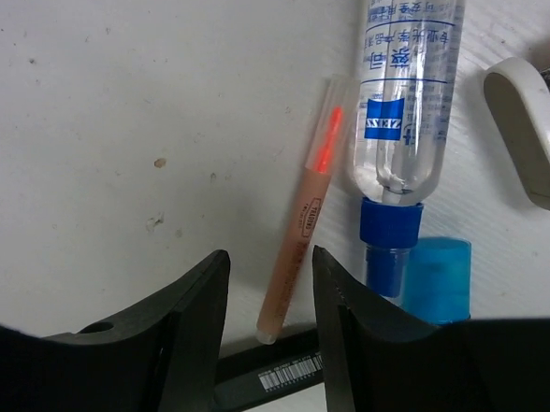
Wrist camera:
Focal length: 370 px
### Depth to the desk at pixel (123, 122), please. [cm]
roughly 16.2 cm

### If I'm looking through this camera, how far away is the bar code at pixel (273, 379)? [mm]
roughly 163 mm

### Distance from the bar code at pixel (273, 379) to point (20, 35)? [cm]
roughly 18.6 cm

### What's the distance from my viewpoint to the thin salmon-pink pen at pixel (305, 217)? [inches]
roughly 6.2 in

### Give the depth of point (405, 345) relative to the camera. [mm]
roughly 42 mm

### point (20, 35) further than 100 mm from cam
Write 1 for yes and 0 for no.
1

